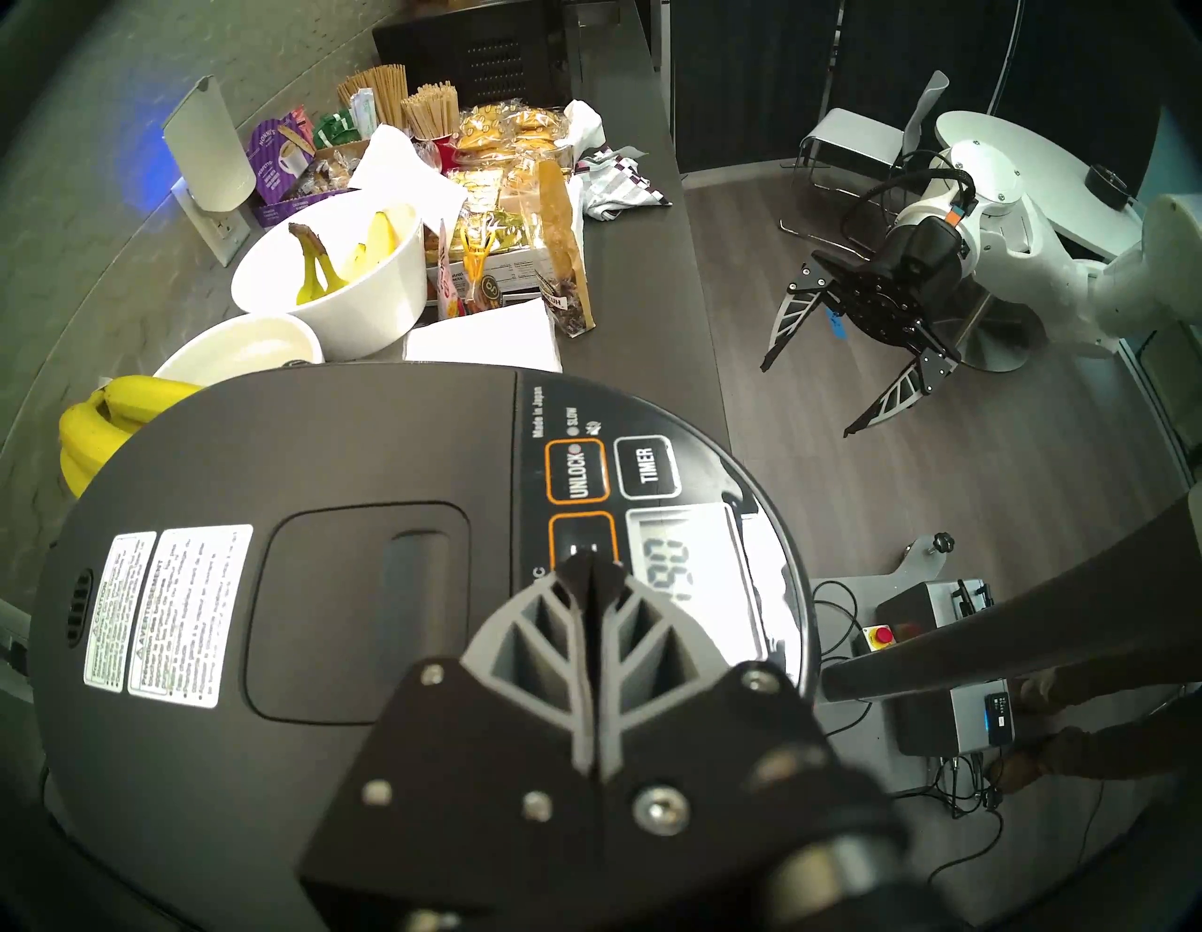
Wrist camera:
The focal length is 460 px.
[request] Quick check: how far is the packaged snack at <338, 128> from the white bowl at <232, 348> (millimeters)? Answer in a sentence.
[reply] Between the packaged snack at <338, 128> and the white bowl at <232, 348>, the distance is 461 mm.
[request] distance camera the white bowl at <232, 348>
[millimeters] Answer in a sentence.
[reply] The camera depth at the white bowl at <232, 348> is 394 mm.
